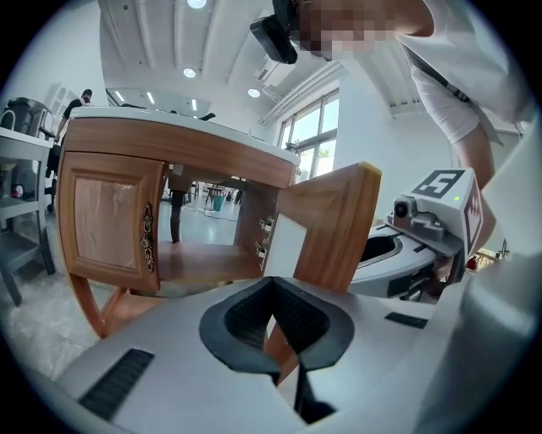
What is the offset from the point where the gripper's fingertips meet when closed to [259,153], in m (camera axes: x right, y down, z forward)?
(-0.035, -0.201, 0.168)

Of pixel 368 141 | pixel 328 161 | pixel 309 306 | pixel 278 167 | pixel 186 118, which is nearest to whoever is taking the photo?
pixel 309 306

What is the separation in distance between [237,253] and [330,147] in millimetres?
3747

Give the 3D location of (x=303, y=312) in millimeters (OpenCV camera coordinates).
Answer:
(20, 60, 68)

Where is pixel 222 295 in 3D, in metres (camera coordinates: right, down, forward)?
(-0.031, 0.051, 0.072)

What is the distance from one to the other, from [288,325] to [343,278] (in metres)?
0.06

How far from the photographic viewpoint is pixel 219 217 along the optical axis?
1.75 metres

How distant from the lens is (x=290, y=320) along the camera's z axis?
0.08 metres

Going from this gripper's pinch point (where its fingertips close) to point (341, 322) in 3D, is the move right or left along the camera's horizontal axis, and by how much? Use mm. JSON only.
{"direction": "right", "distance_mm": 25}

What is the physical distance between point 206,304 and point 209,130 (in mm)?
292

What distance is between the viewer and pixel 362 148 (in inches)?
79.94

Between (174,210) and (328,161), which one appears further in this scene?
(328,161)

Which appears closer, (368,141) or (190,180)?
(190,180)

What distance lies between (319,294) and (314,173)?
3.88 m

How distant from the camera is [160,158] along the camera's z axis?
0.611 ft

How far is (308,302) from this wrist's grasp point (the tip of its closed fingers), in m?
0.05

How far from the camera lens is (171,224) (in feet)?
1.27

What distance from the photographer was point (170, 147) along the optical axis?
0.19 meters

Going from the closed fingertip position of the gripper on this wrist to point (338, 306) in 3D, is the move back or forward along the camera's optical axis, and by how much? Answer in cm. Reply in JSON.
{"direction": "back", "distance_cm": 5.2}

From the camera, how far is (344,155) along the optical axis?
94.44 inches

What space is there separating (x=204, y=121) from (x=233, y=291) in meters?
0.30

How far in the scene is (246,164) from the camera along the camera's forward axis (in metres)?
0.27

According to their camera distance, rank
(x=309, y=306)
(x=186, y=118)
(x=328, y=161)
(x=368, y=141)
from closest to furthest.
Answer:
(x=309, y=306) → (x=186, y=118) → (x=368, y=141) → (x=328, y=161)

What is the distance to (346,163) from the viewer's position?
2.34m

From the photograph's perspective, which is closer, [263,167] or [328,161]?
[263,167]

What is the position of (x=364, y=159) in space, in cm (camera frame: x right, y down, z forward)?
(178.8, -108.5, 200.4)

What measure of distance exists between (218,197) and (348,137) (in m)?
3.06
